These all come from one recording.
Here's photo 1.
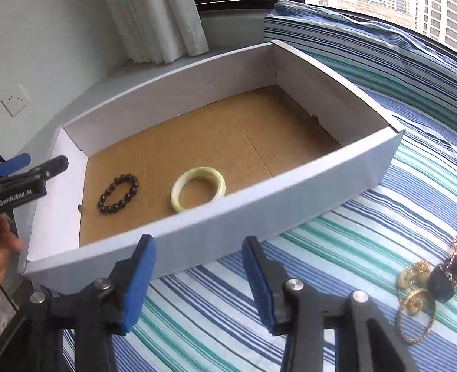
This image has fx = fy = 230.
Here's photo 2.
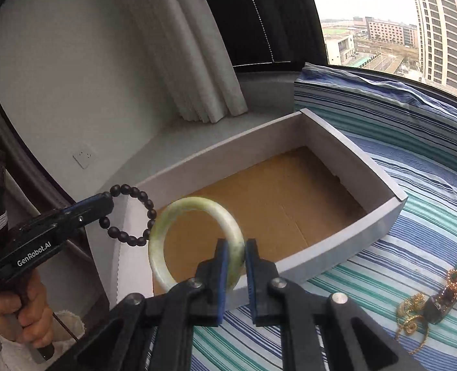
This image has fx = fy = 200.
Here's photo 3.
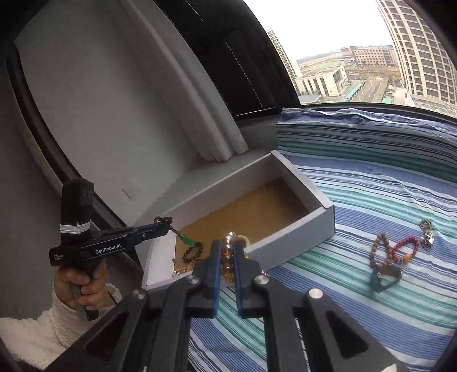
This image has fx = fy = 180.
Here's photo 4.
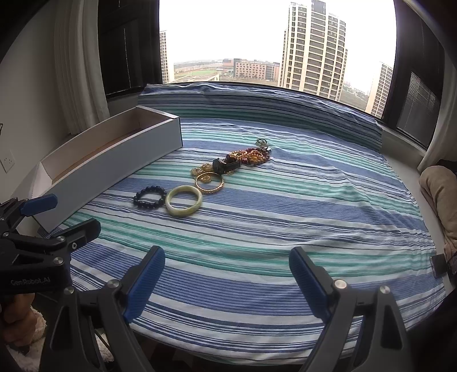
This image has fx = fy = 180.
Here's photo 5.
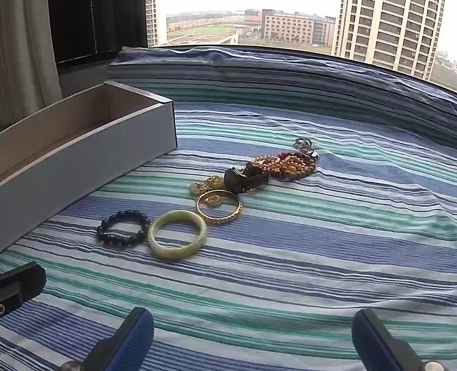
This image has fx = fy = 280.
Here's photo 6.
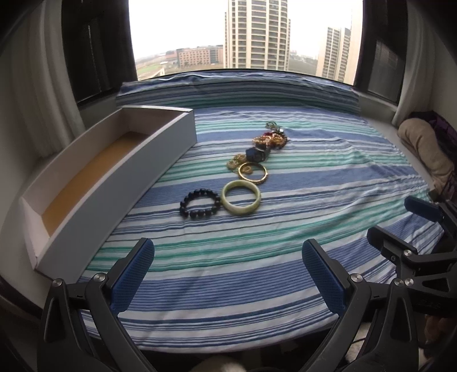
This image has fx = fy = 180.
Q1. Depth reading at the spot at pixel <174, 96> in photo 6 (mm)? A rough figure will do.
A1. 620 mm

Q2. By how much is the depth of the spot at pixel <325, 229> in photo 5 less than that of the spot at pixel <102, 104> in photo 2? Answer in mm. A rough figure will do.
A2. 308 mm

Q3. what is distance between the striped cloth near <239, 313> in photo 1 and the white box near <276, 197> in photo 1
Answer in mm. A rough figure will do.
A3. 132 mm

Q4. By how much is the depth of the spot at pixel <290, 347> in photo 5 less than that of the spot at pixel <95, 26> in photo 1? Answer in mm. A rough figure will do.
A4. 371 mm

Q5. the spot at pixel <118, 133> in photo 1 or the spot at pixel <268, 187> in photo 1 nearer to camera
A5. the spot at pixel <268, 187> in photo 1

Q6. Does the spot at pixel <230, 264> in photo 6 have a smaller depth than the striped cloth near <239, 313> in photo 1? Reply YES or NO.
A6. NO

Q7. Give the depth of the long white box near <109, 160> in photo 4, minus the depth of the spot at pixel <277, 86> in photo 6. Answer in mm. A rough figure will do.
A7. -287 mm

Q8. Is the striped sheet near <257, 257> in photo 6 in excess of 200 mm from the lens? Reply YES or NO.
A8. YES

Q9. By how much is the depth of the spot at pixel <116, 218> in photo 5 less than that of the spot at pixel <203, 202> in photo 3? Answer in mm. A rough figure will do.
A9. 233 mm

